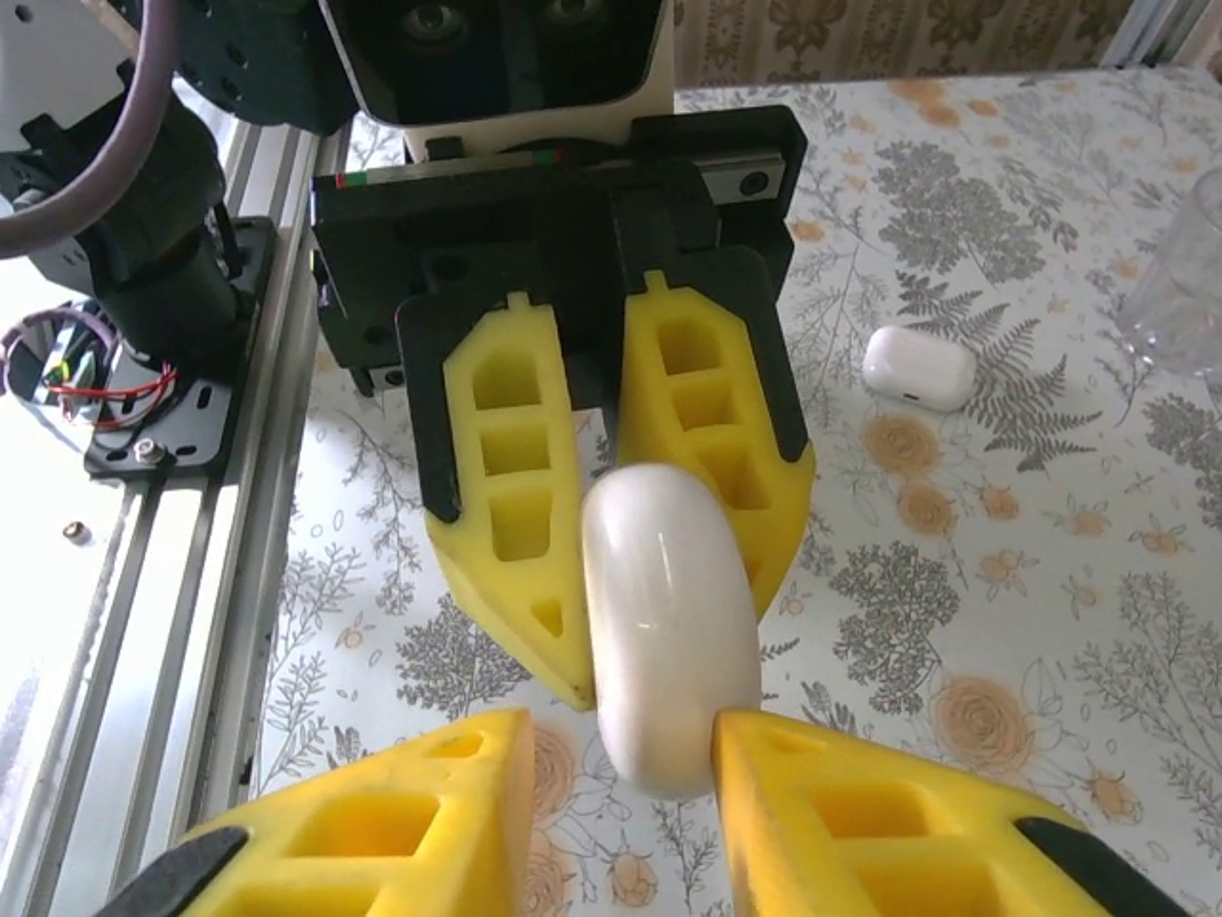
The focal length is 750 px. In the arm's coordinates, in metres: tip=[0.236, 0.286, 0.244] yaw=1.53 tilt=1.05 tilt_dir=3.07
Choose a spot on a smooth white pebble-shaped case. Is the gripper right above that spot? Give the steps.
Smooth white pebble-shaped case: at (669, 591)
Where the gripper would land: (626, 742)
Error right in the picture ≈ 0.005 m
Error up in the picture ≈ 0.015 m
Picture right, in the arm's axes = (cos(yaw), sin(yaw)) = (cos(1.53), sin(1.53)) = (0.041, 0.999)
Picture up, in the arm's axes = (-sin(yaw), cos(yaw)) = (-0.999, 0.041)
Move = error right × picture right + error up × picture up = 0.005 × (0.041, 0.999) + 0.015 × (-0.999, 0.041) = (-0.015, 0.006) m
Goal = tip + move = (0.236, 0.286) + (-0.015, 0.006) = (0.221, 0.292) m
Distance to move = √((-0.015)² + 0.006²) = 0.016 m
Lined up (within 0.02 m)? 0.016 < 0.02, so yes
